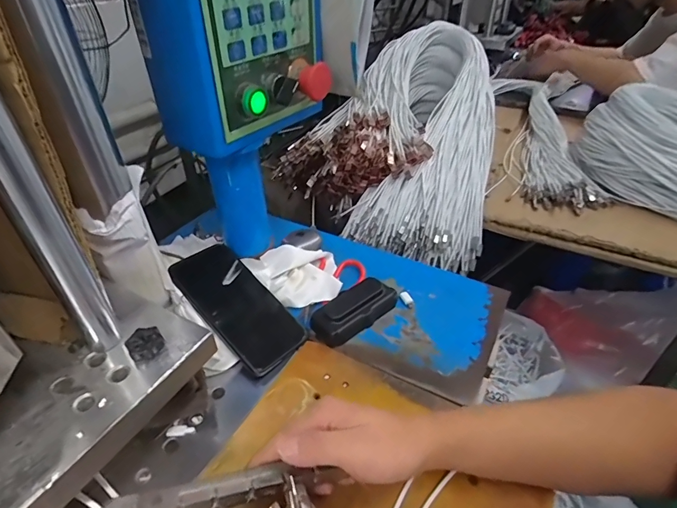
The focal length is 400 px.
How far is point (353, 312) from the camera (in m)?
0.47
